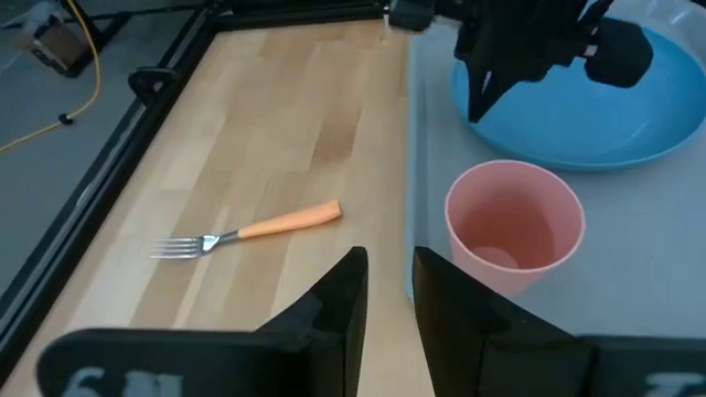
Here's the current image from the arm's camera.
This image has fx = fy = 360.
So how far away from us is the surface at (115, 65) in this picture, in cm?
292.6 cm
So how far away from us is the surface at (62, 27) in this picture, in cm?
291.9 cm
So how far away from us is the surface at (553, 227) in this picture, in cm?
24.5 cm
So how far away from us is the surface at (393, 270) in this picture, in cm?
34.0 cm
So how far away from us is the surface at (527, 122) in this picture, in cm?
41.0 cm
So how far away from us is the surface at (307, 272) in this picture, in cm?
35.3 cm
